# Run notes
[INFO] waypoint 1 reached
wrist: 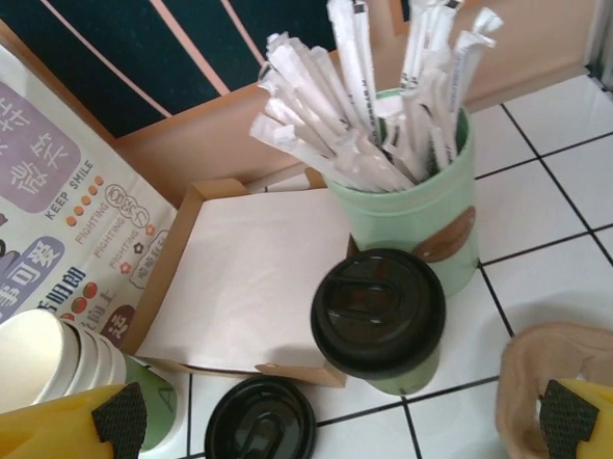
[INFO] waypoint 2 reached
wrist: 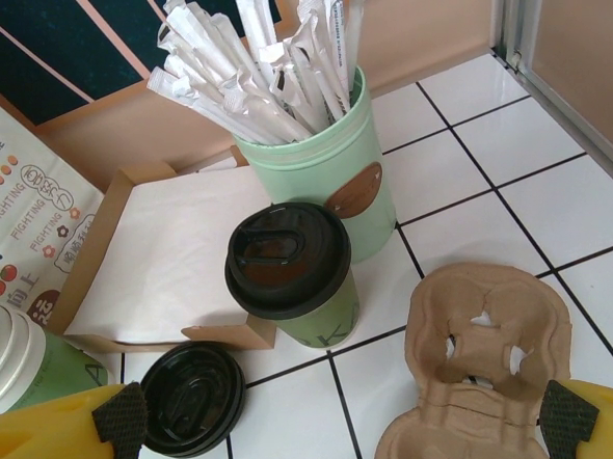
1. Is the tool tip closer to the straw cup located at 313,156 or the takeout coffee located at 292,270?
takeout coffee
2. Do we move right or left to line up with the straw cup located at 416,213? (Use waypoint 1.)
right
